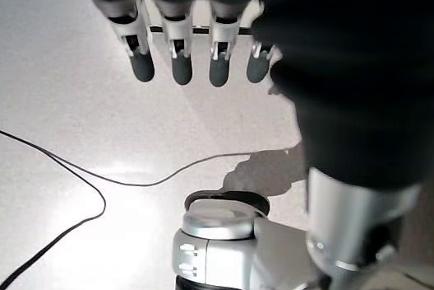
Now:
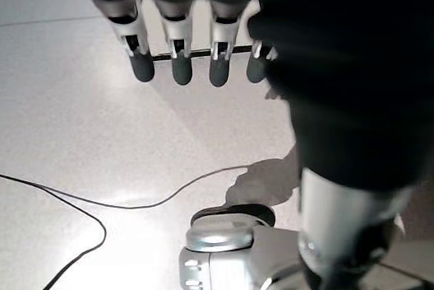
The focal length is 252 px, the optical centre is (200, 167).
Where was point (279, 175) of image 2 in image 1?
[280, 167]
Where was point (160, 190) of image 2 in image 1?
[159, 167]
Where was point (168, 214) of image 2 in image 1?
[163, 191]
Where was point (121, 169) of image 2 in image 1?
[121, 140]
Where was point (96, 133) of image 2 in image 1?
[100, 101]
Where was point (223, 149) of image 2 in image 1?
[226, 134]
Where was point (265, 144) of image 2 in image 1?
[270, 134]
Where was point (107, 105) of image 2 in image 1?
[114, 73]
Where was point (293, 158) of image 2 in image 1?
[296, 153]
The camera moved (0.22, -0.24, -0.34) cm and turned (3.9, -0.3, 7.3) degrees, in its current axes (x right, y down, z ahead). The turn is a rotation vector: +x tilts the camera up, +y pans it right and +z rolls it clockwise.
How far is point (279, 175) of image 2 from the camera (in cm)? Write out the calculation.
Same point in image 1: (280, 167)
Lens distortion: small
Without the rotation = (280, 167) rotated by (-3.9, 0.3, -7.3) degrees = (282, 174)
Parallax in x = 282 - 279 = 3 px, too small to triangulate
Estimated depth ~ 60.9 cm
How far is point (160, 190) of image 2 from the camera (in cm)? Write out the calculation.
Same point in image 1: (159, 167)
Lens distortion: small
Without the rotation = (159, 167) rotated by (-3.9, 0.3, -7.3) degrees = (162, 189)
Parallax in x = 162 - 160 = 2 px, too small to triangulate
Estimated depth ~ 62.9 cm
